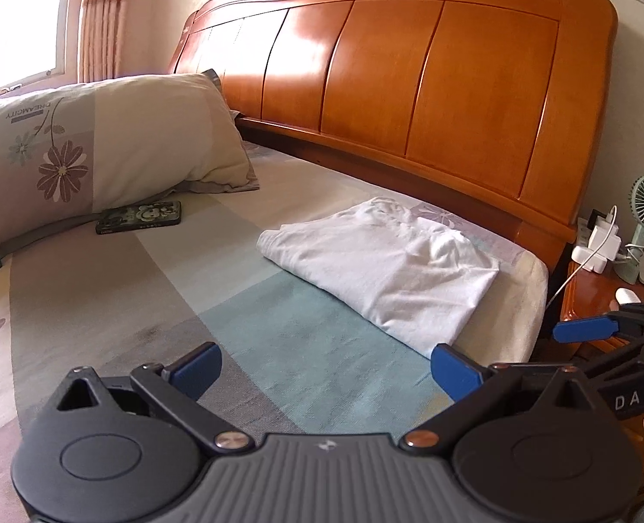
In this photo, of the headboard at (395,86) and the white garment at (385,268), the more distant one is the headboard.
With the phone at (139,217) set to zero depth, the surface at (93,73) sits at 1003 millimeters.
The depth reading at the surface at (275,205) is 578 millimeters.
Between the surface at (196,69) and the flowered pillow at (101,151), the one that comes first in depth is the flowered pillow at (101,151).
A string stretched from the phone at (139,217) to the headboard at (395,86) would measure 581 millimeters.
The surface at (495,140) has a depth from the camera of 507 millimeters.
